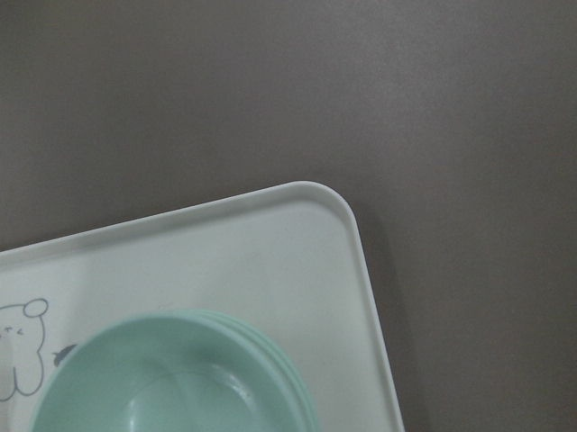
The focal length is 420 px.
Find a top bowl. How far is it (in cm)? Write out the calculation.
Pixel: (173, 371)
Endpoints: (57, 371), (294, 371)
Apparent span = 294 − 57 = 237 px
Physical span ≈ 12.4 cm
Distance from the camera = focal length × physical span / apparent span = 420 × 12.4 / 237 = 22.0 cm
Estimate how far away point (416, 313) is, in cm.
25.3
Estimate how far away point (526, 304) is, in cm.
24.5
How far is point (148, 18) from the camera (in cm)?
31.1
